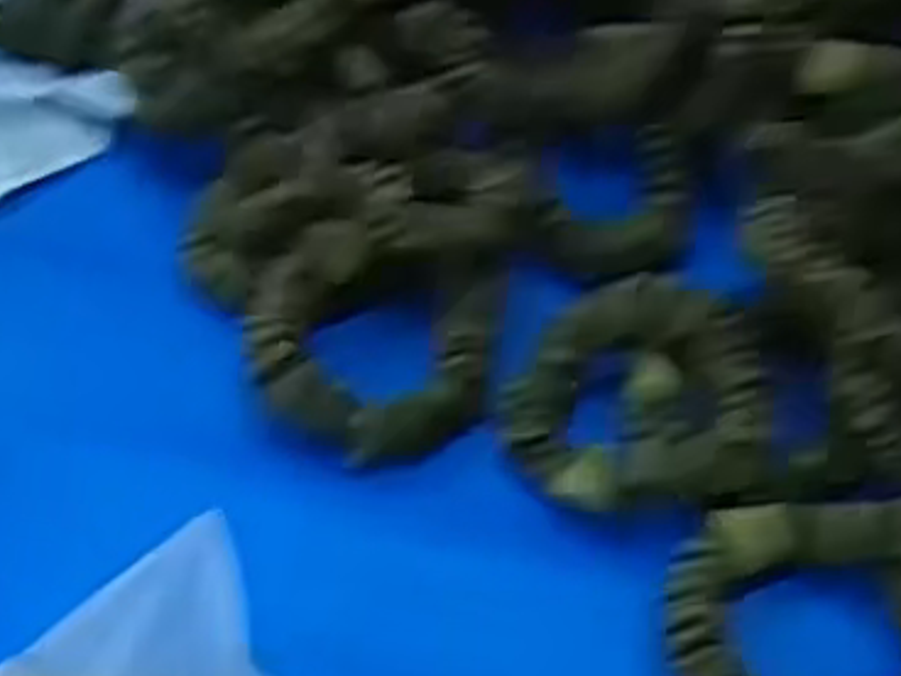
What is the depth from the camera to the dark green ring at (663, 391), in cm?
36.2
